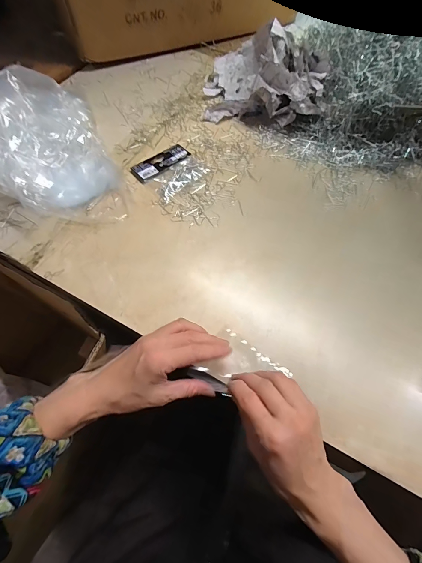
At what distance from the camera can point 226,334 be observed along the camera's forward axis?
35.5cm

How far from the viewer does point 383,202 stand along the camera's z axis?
0.458 m

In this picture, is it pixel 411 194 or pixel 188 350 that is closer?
pixel 188 350

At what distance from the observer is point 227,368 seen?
0.338 meters

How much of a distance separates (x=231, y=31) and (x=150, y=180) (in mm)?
456

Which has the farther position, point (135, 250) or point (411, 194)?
point (411, 194)

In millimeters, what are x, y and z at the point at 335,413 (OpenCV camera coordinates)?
(139, 148, 322)

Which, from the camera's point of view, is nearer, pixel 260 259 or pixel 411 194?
pixel 260 259

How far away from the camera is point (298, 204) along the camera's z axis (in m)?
0.450

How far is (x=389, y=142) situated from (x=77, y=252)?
1.714ft

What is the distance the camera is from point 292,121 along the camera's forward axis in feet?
1.698

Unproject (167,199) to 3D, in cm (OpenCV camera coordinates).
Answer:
(-6.7, -12.6, 44.4)

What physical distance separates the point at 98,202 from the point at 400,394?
0.478 m

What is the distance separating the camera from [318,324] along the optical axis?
369 millimetres

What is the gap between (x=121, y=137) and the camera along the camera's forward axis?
51.1 cm

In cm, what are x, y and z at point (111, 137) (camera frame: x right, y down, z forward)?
(-17.5, -25.4, 50.8)

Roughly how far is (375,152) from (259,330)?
37.1 centimetres

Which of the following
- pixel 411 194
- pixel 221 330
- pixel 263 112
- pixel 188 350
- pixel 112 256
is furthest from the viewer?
pixel 263 112

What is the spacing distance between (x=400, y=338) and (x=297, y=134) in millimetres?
378

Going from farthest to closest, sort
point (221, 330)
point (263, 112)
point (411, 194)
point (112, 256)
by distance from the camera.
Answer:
point (263, 112), point (411, 194), point (112, 256), point (221, 330)

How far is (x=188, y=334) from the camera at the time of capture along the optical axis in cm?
31.4

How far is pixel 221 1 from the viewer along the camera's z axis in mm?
580

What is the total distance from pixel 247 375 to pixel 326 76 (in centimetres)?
48.5
